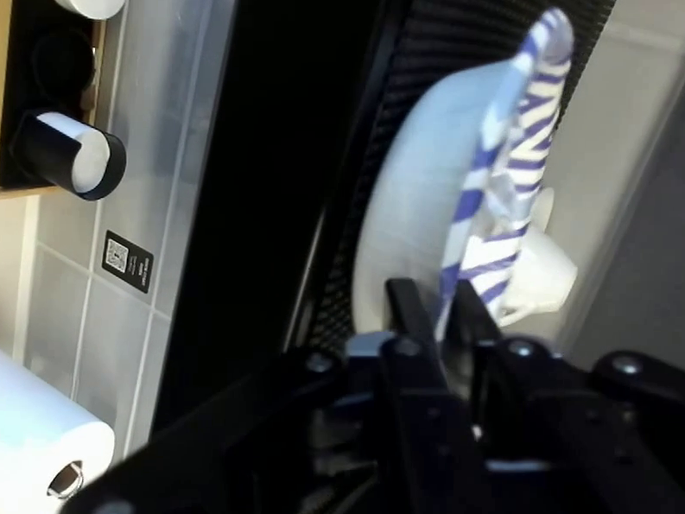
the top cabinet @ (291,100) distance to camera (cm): 18.3
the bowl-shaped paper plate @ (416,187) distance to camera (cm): 16.6
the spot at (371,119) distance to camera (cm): 18.4
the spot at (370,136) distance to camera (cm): 18.7
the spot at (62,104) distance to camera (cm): 62.4
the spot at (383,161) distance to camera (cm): 19.8
